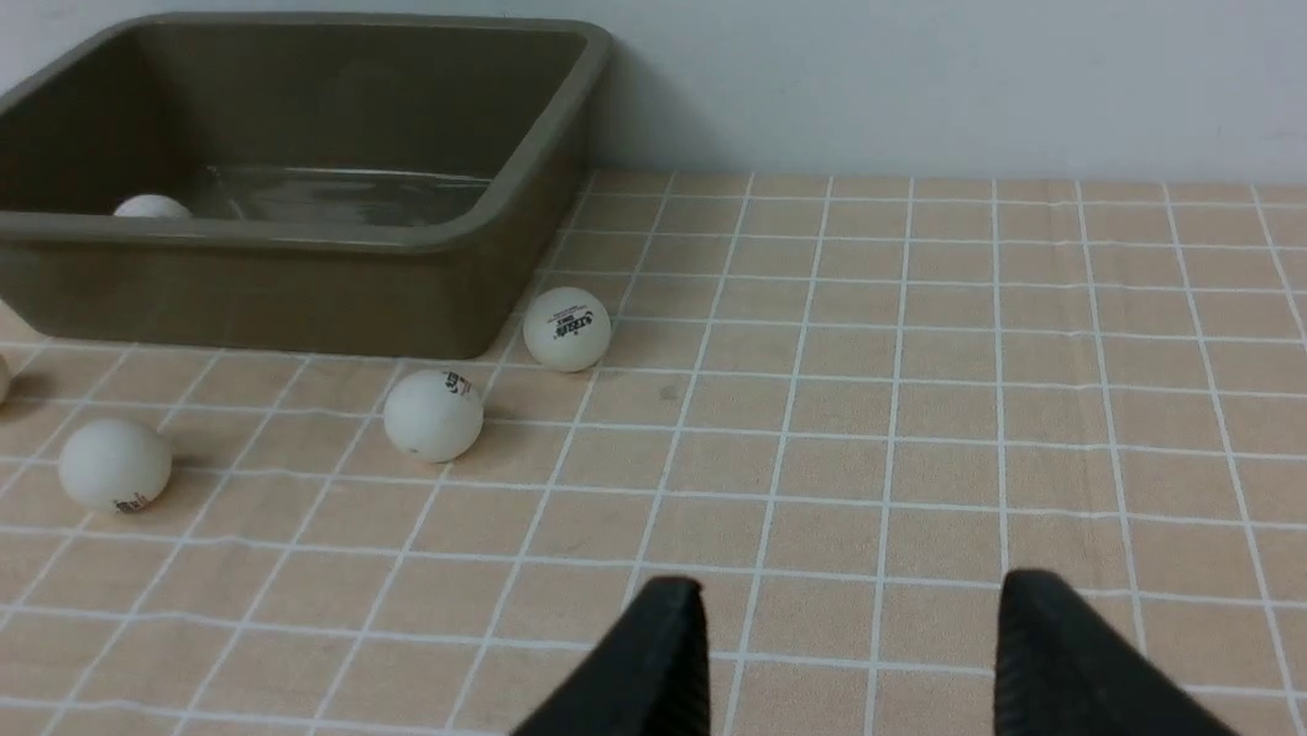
> How far does the camera sit from the matte white table tennis ball at column 568, row 329?
Roughly 0.511 meters.
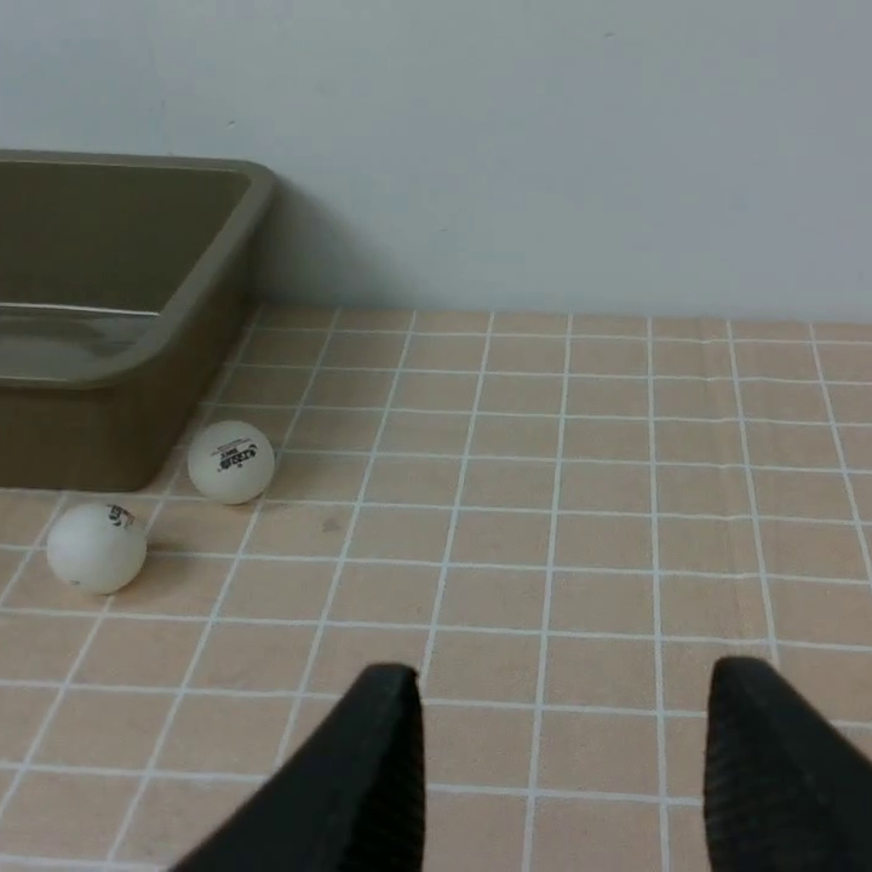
> How far does the camera sit from the matte white table tennis ball at column 229, row 449?
Roughly 0.511 meters.
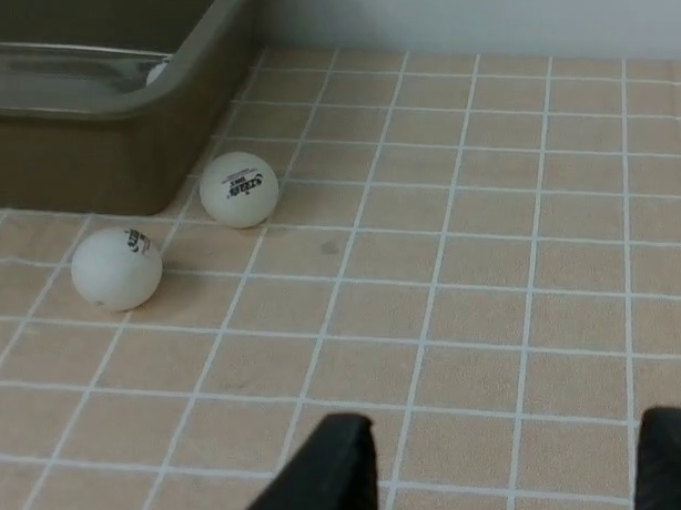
> How far does the camera sit from the matte white table tennis ball at column 236, row 181?
Roughly 0.511 meters.
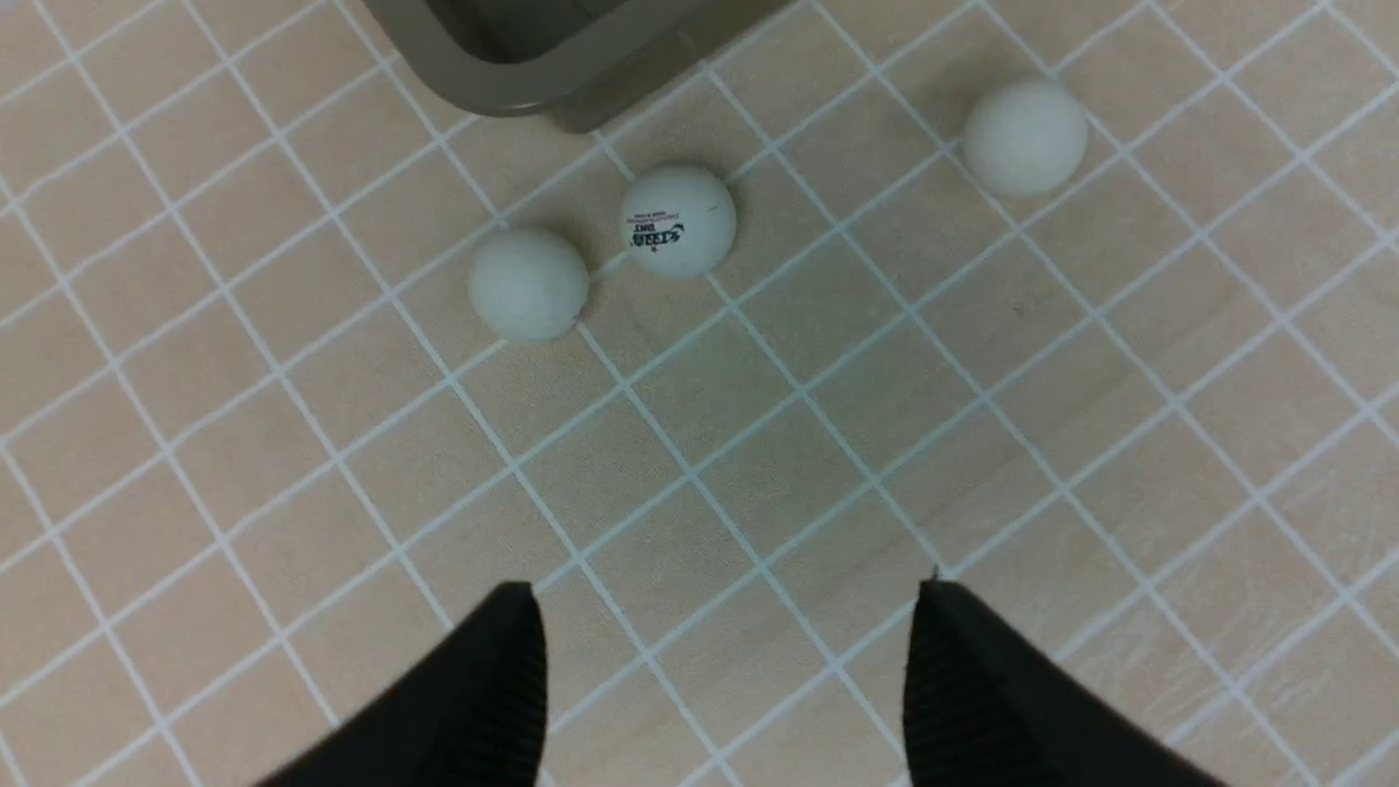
> How far does the camera sit from the matte white table tennis ball at column 527, row 282?
Roughly 0.320 meters.
